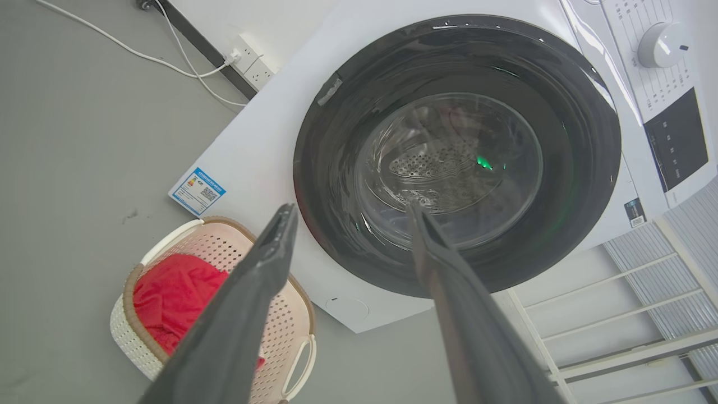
Let me know the depth of the surface at (217, 81). In centimeters, please. Answer in a sentence.
I'd estimate 101.5 centimeters.
Which one is closer to the lens, the surface at (133, 189) or the surface at (64, 287), in this image? Answer in a sentence.
The surface at (64, 287) sits closer.
which one closer to camera, the surface at (619, 120) or the surface at (387, 230)? Answer in a sentence.
The surface at (619, 120) is closer to the camera.
